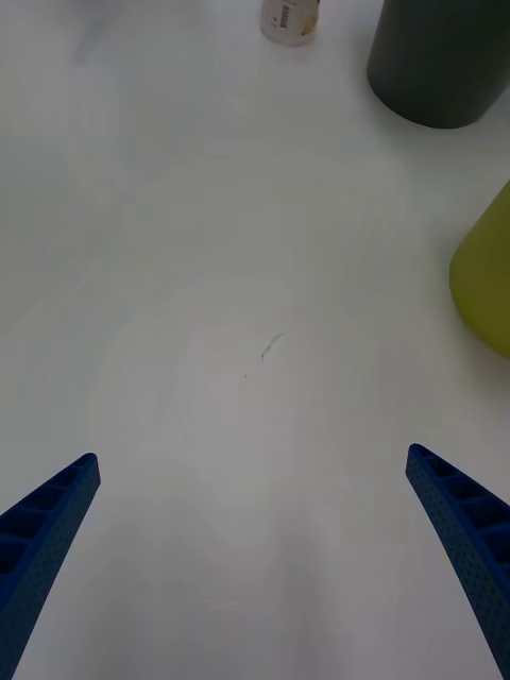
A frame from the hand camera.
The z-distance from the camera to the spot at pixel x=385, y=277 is 0.40 m.
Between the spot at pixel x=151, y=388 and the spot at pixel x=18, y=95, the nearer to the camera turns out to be the spot at pixel x=151, y=388.
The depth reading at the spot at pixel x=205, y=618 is 0.27 m.
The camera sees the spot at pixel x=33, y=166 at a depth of 0.40 m.
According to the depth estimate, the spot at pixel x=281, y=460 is 0.32 m from the camera.
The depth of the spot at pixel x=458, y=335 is 0.39 m.
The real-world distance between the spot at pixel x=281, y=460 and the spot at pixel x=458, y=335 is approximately 0.21 m.
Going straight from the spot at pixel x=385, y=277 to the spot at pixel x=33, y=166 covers 0.35 m.
